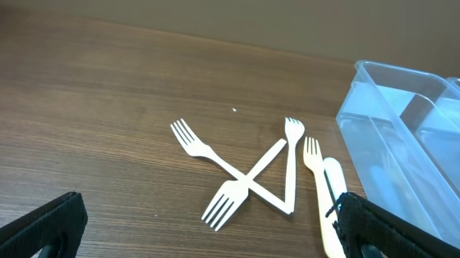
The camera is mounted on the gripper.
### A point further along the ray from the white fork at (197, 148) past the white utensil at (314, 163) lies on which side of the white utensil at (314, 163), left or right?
Right.

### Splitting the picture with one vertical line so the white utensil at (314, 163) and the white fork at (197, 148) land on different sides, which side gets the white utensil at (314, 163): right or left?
Right.

